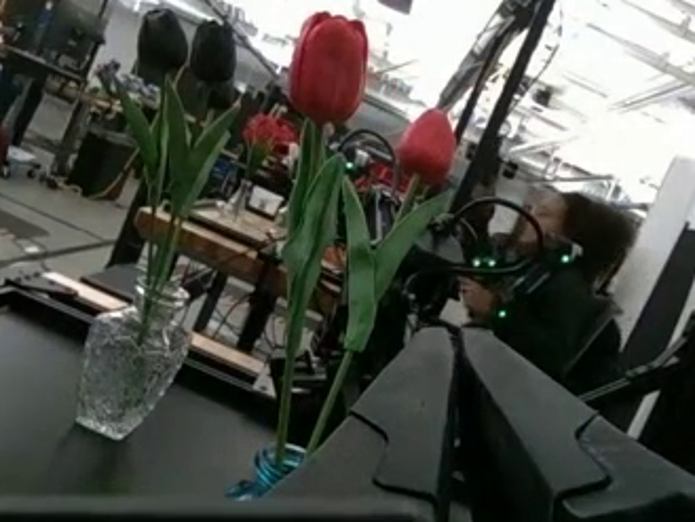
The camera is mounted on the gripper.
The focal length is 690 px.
Could you estimate how far the spot at pixel column 596, row 453 is from the camera? [m]
~0.065 m
i need the depth for the spot at pixel column 189, row 49
[m]
~0.520 m
What distance is the spot at pixel column 32, row 142 from the camera at? [m]
~5.657 m
Checking: how far is the spot at pixel column 32, row 142 from the spot at pixel column 596, row 453? [m]
~6.220 m
Compared with the spot at pixel column 3, row 203, is the spot at pixel column 592, row 161 closer to the camera? (yes/no)
no
